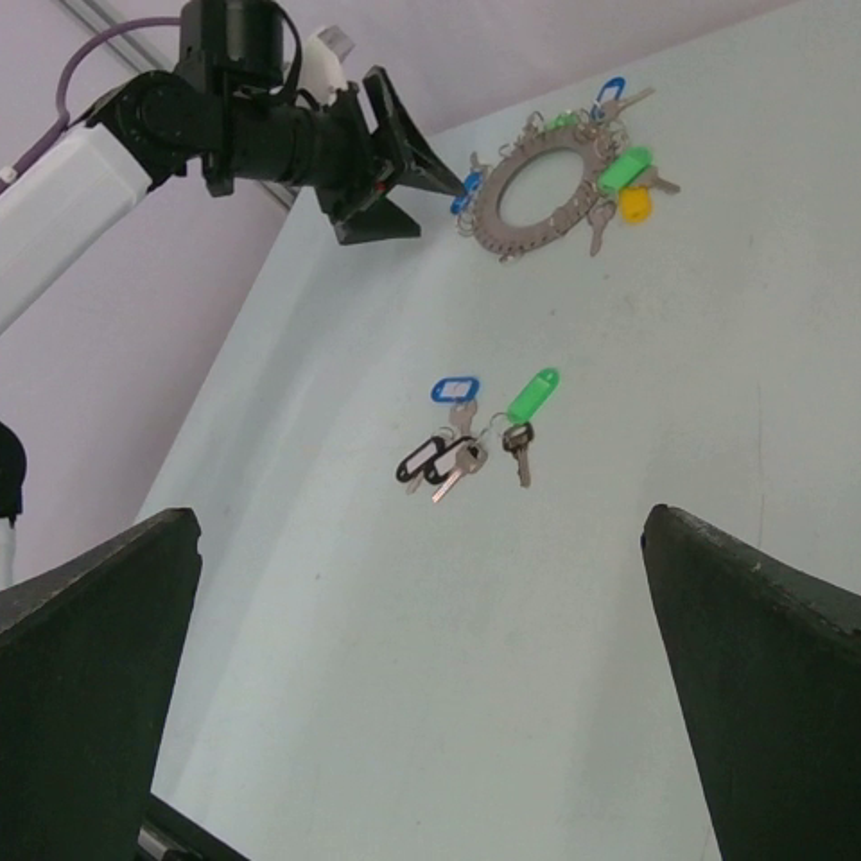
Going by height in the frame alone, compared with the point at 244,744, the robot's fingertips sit higher.
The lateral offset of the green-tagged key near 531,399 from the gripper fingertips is 7.7 cm to the right.
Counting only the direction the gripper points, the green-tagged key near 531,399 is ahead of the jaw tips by 28.9 cm.
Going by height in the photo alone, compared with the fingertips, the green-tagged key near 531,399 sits higher.
